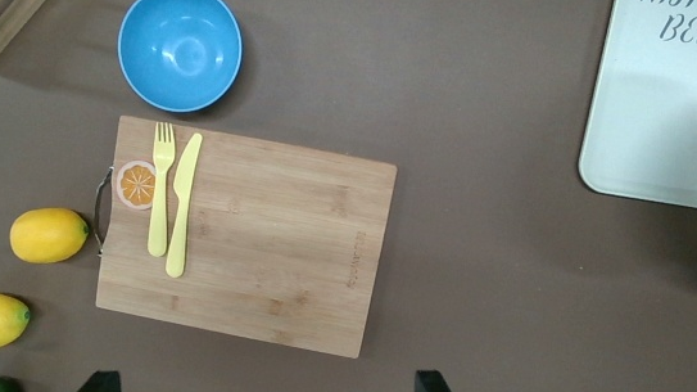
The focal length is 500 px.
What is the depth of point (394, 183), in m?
0.586
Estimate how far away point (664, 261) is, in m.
0.581
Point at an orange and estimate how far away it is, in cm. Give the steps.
Position in the image: (135, 178)
Edge pixels: (134, 161), (134, 208)
Apparent size = 208 - 161 = 47 px
Actual size ≈ 5.6 cm
Depth = focal length · actual size / apparent size = 500 · 5.6 / 47 = 59.6 cm
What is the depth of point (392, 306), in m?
0.603
